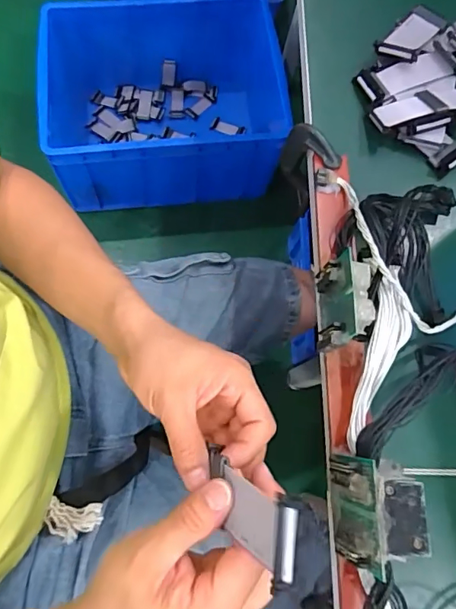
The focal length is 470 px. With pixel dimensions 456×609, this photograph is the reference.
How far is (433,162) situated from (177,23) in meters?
1.05

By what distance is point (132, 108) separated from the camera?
1.30 m

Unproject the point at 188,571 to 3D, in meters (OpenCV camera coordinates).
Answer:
(-0.024, 0.148, 0.281)

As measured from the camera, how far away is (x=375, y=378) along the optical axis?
36.0 centimetres

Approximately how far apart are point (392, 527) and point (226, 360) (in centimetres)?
13.9

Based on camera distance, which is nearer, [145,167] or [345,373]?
[345,373]

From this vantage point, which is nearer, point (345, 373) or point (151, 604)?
point (151, 604)

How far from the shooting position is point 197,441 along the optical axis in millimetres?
315

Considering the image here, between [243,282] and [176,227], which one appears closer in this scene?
[243,282]

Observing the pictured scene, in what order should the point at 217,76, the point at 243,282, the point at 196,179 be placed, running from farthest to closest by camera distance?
the point at 217,76
the point at 196,179
the point at 243,282

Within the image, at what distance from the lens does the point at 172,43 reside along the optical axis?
126.0 centimetres

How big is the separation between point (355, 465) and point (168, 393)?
0.13 m

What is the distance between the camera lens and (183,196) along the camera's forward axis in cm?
117.7

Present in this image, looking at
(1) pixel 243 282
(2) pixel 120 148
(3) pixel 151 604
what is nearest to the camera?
(3) pixel 151 604

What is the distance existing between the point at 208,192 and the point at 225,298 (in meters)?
0.62

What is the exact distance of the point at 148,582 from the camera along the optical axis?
272mm

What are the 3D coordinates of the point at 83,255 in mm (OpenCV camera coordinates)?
(-124, -44, 391)

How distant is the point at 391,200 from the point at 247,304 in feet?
0.82

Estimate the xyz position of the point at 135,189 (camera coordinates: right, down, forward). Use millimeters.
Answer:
(-230, -290, 1126)

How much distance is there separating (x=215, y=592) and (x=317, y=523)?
28.7 centimetres

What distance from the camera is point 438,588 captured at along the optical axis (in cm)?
36.6

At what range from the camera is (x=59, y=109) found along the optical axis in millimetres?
1282

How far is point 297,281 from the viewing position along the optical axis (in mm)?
677
